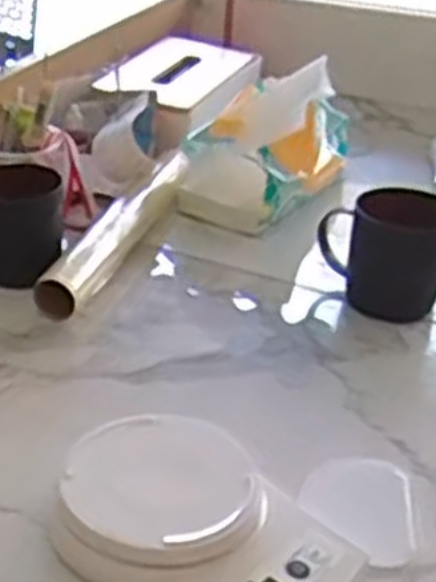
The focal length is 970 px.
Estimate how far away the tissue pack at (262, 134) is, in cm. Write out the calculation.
Edge pixels: (176, 205), (334, 97)
Physical size ≈ 21.1 cm
Size in the image = √((334 − 176)² + (205 − 97)²) = 191 px
Depth = focal length × physical size / size in the image = 970 × 21.1 / 191 = 107.2 cm
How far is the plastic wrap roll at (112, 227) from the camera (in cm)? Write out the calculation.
Edge pixels: (188, 158), (40, 312)
Physical size ≈ 21.7 cm
Size in the image = √((188 − 40)² + (312 − 158)²) = 214 px
Depth = focal length × physical size / size in the image = 970 × 21.7 / 214 = 98.4 cm
